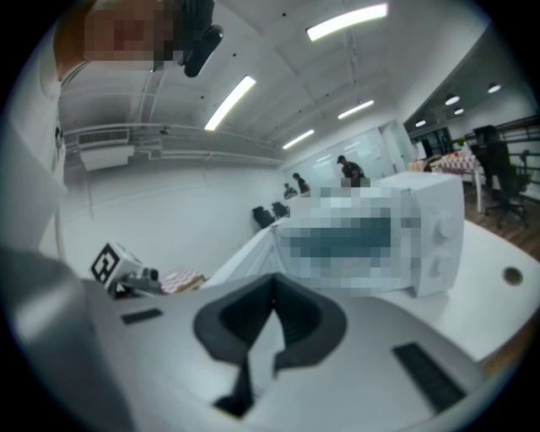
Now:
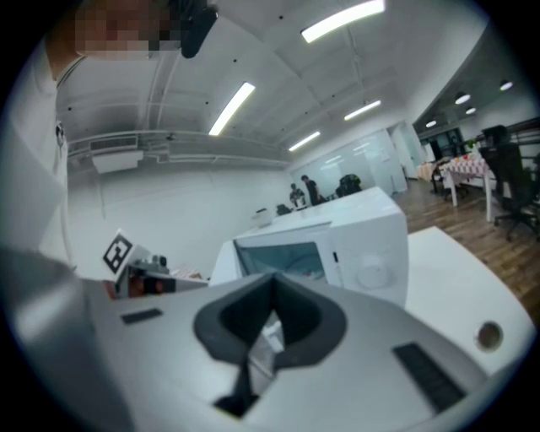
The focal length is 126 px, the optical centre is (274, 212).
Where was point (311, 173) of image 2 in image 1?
[304, 171]
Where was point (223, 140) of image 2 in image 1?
[218, 136]
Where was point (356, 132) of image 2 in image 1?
[348, 130]
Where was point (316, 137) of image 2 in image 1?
[310, 135]
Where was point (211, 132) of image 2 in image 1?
[207, 127]
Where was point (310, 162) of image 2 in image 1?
[302, 160]
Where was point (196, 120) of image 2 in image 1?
[189, 115]
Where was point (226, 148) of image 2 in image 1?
[220, 145]
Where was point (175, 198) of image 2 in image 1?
[168, 197]
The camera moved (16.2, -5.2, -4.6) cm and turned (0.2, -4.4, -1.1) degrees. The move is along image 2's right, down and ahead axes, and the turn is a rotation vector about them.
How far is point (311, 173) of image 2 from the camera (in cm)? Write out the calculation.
In image 1: (304, 171)
Lens distortion: small
Corrected for the turn = (304, 171) rotated by (-0.2, 4.4, 1.1) degrees = (315, 171)
Disparity in x = 315 − 311 = 4 px, too small to triangulate
Depth by eye ≈ 538.0 cm
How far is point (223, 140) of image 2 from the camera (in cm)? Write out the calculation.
In image 1: (218, 136)
Lens distortion: too large to triangulate
Depth by eye ≈ 349.8 cm
